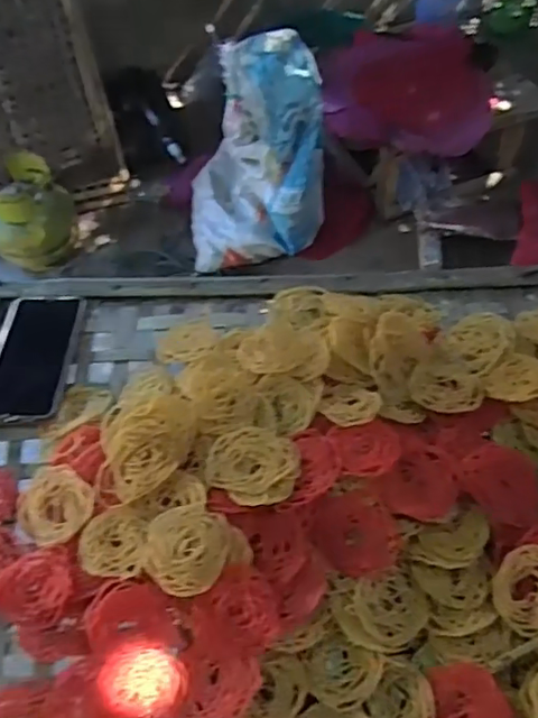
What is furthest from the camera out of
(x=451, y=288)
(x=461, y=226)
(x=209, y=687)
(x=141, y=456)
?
(x=461, y=226)

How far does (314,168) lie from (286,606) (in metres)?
1.438

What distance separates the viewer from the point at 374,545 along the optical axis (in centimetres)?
49.3

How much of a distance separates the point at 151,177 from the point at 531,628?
2083 mm

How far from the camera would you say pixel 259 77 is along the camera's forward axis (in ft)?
5.069

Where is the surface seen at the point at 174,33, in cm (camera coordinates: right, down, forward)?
(-36.5, -125.2, 247.6)

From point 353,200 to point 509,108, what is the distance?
0.545 meters

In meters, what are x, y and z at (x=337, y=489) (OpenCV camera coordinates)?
(0.056, 0.106, 0.521)

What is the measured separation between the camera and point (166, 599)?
0.478 meters

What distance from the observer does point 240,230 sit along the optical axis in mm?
1915

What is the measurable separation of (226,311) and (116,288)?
123 mm

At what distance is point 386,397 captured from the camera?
0.576 meters

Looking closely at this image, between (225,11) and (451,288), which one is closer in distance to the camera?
(451,288)

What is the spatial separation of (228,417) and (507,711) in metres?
0.296

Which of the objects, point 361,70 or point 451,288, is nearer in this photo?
point 451,288

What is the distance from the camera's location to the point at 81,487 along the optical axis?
1.710 feet

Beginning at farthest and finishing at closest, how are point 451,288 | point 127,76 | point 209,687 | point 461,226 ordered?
point 127,76 > point 461,226 > point 451,288 > point 209,687

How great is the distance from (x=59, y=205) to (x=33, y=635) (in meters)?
1.648

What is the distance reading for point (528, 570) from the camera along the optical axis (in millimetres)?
482

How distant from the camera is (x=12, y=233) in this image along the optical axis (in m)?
1.906

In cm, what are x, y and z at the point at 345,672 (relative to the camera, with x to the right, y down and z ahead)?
(5.6, 22.7, 46.4)

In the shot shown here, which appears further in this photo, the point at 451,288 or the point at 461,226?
the point at 461,226

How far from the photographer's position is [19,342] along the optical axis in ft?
2.140
